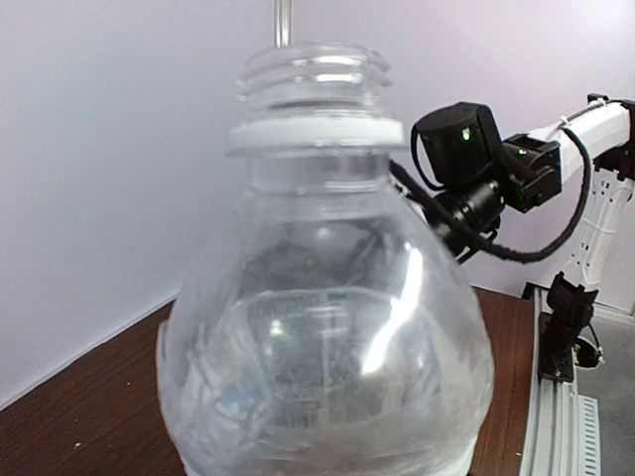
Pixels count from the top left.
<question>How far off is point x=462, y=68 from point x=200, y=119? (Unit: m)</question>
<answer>0.582 meters.</answer>
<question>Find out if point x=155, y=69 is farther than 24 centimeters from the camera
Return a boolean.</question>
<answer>True</answer>
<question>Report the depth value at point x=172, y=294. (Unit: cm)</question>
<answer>68.8 centimeters.</answer>
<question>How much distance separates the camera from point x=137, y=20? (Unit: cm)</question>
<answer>45.3 centimeters.</answer>
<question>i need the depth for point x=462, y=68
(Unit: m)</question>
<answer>0.612 meters.</answer>
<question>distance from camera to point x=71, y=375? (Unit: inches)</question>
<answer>17.3 inches.</answer>
